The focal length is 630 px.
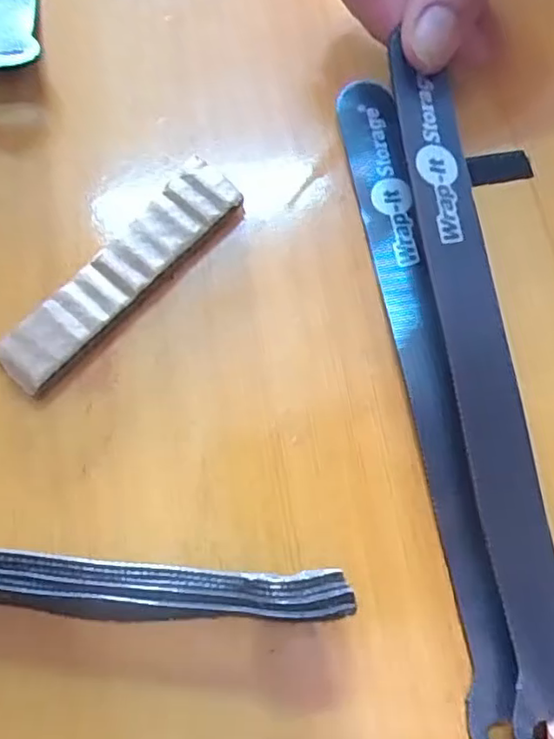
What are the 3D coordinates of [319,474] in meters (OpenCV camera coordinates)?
(0.012, 0.029, 0.170)

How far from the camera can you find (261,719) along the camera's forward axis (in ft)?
0.489

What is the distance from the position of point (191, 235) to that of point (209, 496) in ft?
0.250

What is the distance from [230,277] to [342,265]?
0.112 ft

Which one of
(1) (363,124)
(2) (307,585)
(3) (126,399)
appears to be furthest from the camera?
(1) (363,124)

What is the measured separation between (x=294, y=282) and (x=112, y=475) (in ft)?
0.252

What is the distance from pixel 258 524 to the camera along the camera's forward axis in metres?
0.165

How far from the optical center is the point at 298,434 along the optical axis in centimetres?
17.3

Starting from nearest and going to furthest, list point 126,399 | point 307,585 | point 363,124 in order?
1. point 307,585
2. point 126,399
3. point 363,124

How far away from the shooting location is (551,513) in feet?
0.555

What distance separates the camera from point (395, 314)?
184 millimetres

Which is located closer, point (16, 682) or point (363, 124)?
point (16, 682)

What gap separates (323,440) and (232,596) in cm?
5.3

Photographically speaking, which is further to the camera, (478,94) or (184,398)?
(478,94)

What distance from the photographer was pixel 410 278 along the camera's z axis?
18.6 centimetres

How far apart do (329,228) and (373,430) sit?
65mm

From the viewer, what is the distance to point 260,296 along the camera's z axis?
18.7 cm

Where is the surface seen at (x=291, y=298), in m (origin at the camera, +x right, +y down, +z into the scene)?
(0.004, -0.021, 0.187)

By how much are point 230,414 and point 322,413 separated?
0.083 feet

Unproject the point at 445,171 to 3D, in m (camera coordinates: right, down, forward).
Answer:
(0.048, -0.057, 0.181)

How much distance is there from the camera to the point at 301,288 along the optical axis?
0.189m

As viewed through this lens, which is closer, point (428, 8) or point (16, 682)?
point (16, 682)

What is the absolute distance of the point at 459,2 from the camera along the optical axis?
0.177 m
